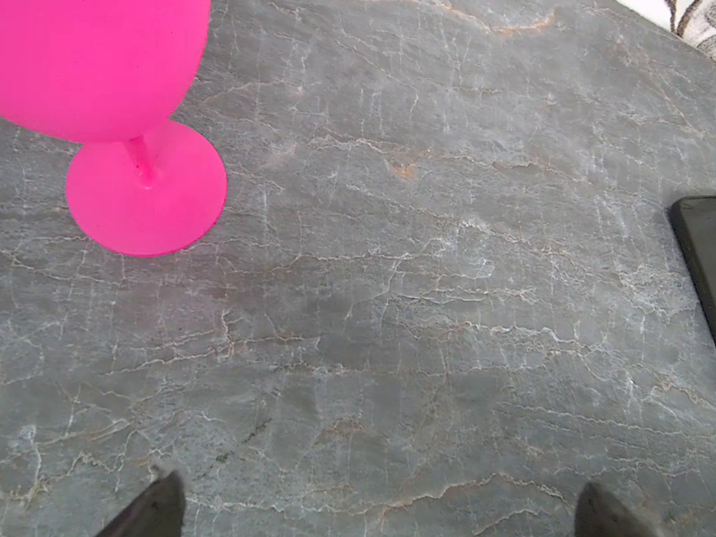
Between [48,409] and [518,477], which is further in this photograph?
[518,477]

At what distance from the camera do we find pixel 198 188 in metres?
0.240

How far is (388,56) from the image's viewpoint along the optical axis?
30.4cm

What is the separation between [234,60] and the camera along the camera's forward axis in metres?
0.271

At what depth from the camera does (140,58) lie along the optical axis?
4.44 inches

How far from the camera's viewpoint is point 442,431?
23.7 cm

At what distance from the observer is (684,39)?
1.460 feet

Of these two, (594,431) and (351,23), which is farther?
(351,23)

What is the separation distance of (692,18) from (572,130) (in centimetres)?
24.8

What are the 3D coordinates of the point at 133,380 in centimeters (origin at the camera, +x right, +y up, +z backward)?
(-10.1, -4.7, -20.8)

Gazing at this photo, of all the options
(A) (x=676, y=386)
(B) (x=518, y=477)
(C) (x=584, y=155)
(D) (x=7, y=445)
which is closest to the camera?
(D) (x=7, y=445)

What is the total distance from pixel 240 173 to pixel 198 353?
0.311 ft

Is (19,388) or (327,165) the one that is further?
(327,165)

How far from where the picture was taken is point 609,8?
0.390 m

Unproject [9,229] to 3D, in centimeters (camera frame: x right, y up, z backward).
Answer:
(-16.2, 1.7, -21.4)

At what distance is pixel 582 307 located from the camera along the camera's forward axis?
0.282m

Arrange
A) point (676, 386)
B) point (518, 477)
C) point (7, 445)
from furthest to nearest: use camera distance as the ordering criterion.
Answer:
point (676, 386)
point (518, 477)
point (7, 445)

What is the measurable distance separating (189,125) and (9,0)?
0.173 metres

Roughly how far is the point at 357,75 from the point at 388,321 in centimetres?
15.7

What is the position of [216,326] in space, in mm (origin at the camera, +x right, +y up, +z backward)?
(-69, -26, -224)

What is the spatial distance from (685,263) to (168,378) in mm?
354

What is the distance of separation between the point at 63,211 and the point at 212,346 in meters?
0.095

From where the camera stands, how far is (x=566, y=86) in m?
0.343
